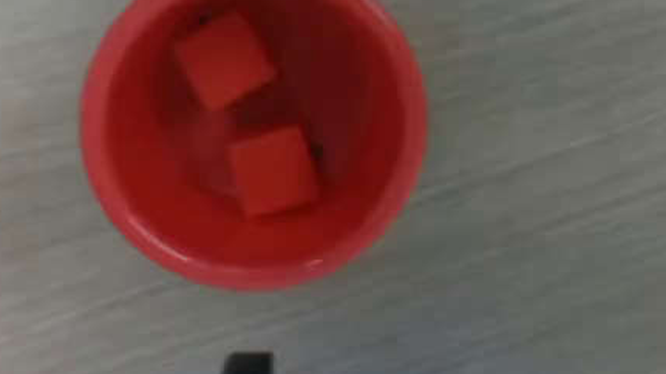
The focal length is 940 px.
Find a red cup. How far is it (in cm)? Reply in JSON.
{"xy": [349, 84], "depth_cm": 32.9}
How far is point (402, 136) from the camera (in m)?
0.266
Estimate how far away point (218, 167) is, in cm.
32.7
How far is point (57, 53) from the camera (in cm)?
32.6
